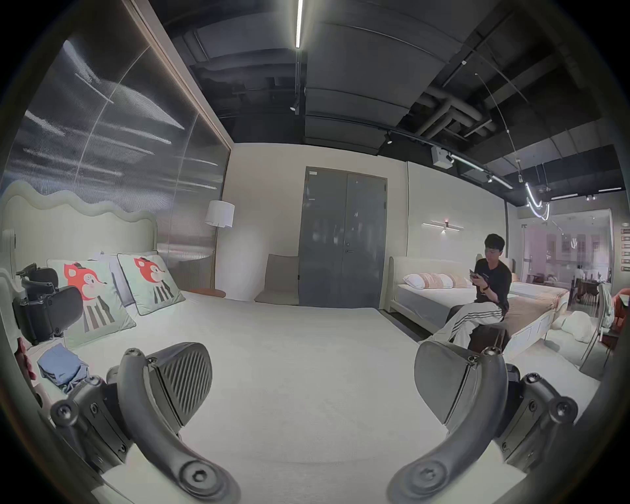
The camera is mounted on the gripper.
The 3D distance between the point at (238, 233) and the point at (251, 283) comes to 2.7 ft.
The estimated distance from the point at (286, 202) to the point at (284, 102) is 6.8 ft.
In this photo, of the point at (260, 374) and the point at (286, 202), the one closer to the camera is the point at (260, 374).
